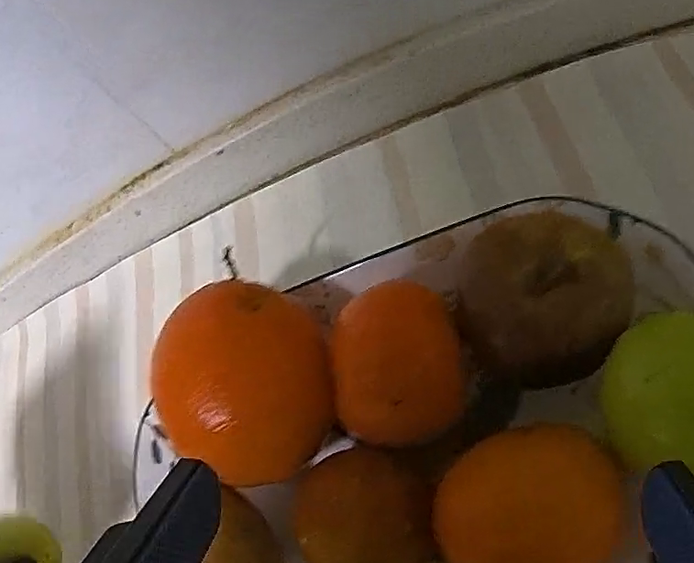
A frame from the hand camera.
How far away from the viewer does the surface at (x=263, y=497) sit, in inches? 8.9 in, roughly.
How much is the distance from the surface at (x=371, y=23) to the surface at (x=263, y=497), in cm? It comes to 22.9 cm.
